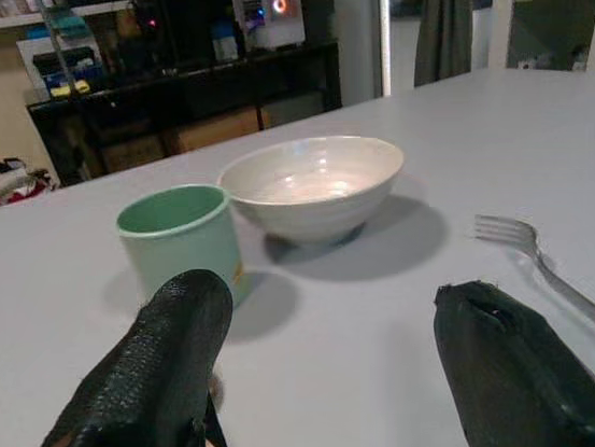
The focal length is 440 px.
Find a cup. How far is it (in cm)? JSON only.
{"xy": [178, 231], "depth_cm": 25.5}
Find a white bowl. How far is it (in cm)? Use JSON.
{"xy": [309, 189], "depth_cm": 42.5}
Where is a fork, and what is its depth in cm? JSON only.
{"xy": [518, 234], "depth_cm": 35.0}
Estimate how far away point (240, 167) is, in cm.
40.8
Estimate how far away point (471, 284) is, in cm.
8.7
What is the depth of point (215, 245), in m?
0.280
